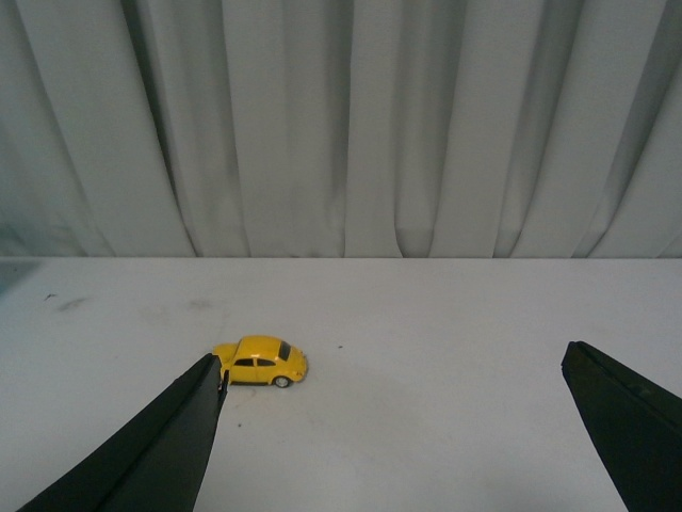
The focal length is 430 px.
Prompt: What's the distance to the spot at pixel 196,345 from the camera position?
Response: 489mm

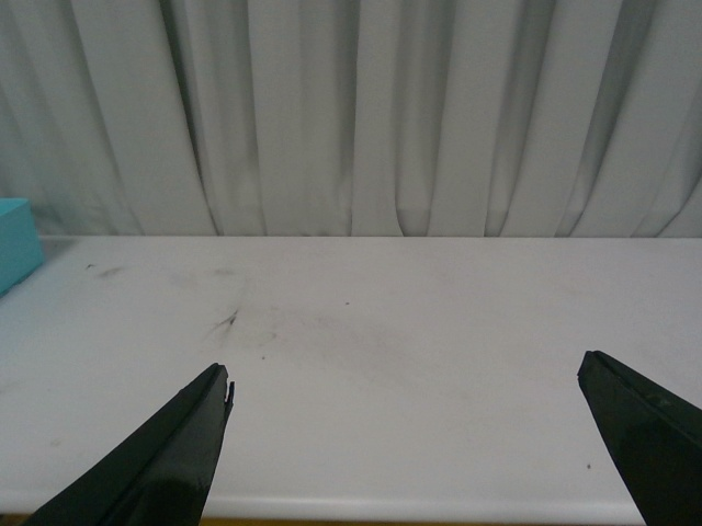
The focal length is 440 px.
Prompt: What's the distance to the spot at pixel 219,420 from the camera position?
Response: 93mm

